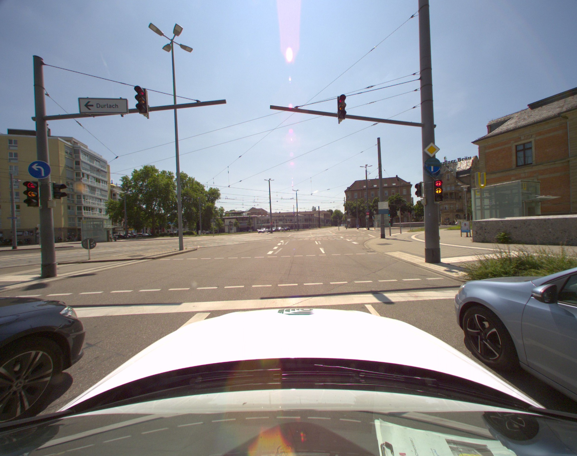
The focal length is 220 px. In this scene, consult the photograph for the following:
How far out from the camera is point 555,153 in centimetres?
2138

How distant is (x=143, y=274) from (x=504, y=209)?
25.4m

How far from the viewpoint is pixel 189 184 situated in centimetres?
6702

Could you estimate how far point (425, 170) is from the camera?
8.38 meters

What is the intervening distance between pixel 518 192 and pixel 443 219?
240 feet

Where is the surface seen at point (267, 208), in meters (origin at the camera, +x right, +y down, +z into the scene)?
(-5.95, -4.28, 52.06)

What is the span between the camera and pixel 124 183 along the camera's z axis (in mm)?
60221

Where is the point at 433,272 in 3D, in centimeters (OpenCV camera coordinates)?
(450, 145, 691)

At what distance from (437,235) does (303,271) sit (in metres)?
18.8

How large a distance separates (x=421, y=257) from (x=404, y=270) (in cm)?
316

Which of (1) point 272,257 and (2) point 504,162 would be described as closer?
(1) point 272,257

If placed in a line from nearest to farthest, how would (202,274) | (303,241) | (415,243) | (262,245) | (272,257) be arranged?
1. (202,274)
2. (272,257)
3. (415,243)
4. (262,245)
5. (303,241)

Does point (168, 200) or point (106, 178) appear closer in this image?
point (168, 200)

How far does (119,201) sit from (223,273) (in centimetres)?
6840

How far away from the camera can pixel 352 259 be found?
9.93 meters

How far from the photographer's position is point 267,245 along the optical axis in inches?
727

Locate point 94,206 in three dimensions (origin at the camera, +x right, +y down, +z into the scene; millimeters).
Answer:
(-52335, -5333, 57057)

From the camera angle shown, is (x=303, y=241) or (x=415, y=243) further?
(x=303, y=241)

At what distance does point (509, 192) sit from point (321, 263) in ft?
63.1

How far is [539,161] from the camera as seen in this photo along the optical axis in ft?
73.2

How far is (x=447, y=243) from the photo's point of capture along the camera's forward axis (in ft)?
44.7

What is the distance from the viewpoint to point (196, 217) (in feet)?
227

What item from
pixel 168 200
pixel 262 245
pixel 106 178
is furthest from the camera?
pixel 106 178
